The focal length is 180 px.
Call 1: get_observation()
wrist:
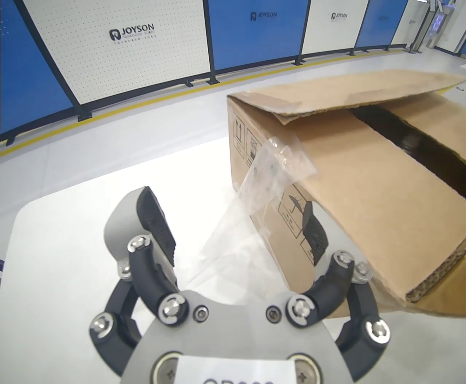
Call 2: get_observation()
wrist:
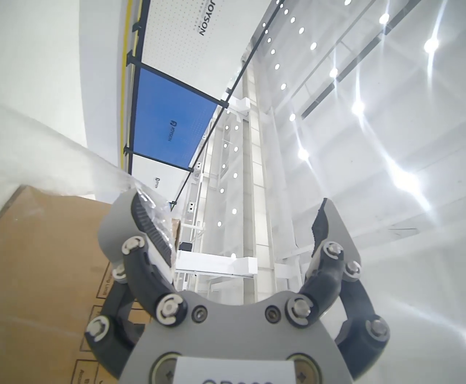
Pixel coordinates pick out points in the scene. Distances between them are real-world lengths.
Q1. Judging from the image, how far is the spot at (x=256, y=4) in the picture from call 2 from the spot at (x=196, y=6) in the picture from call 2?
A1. 51.9 cm

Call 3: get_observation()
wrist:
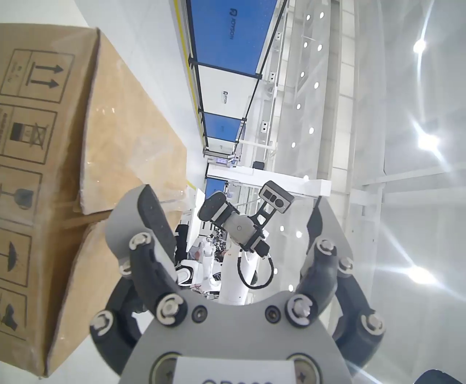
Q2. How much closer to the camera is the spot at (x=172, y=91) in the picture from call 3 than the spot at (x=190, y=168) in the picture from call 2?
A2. 103.3 cm

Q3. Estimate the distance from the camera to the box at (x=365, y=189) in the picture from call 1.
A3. 12.1 cm

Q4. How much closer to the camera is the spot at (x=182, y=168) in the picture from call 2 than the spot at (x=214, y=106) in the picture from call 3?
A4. 58.7 cm

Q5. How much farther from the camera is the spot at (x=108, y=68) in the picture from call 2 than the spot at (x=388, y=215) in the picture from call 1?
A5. 130.9 cm

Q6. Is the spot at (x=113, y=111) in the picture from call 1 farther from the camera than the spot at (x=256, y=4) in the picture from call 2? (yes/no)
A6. Yes

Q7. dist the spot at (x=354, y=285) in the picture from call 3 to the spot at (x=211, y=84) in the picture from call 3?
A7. 374.5 cm

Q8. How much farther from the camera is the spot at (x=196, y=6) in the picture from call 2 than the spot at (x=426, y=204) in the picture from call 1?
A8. 130.0 cm

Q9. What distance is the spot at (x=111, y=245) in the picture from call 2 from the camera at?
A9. 8.2 cm

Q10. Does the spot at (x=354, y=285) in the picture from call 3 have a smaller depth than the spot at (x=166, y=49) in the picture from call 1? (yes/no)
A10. Yes

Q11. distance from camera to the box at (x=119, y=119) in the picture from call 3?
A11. 12.8 cm

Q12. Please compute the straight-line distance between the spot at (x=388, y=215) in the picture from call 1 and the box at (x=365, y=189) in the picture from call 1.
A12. 2.3 cm

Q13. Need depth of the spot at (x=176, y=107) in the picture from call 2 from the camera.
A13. 224.3 cm

